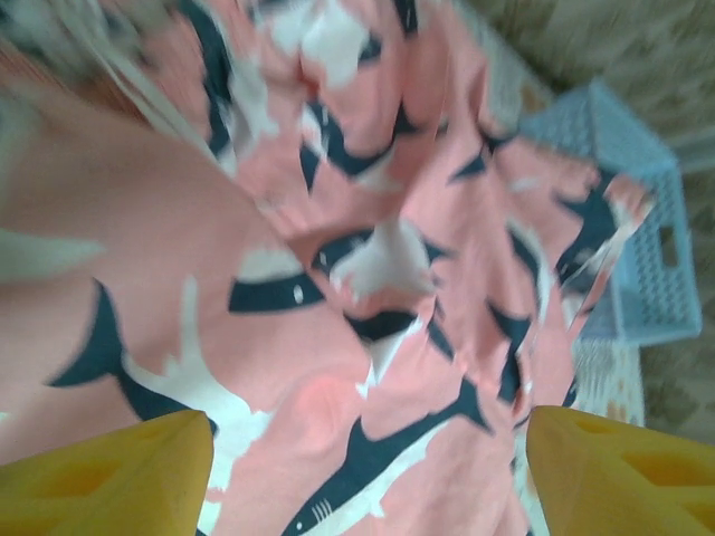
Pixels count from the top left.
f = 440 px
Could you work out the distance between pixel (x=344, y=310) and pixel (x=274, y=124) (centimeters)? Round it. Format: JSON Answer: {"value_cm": 11}
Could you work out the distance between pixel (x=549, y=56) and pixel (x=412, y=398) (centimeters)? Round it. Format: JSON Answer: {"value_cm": 47}
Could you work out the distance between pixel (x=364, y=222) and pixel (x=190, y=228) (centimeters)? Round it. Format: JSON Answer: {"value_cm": 15}
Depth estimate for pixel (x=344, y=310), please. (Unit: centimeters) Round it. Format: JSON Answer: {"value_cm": 24}
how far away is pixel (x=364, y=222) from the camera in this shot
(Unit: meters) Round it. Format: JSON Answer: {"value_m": 0.28}
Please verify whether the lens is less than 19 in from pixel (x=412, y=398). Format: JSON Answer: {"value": true}
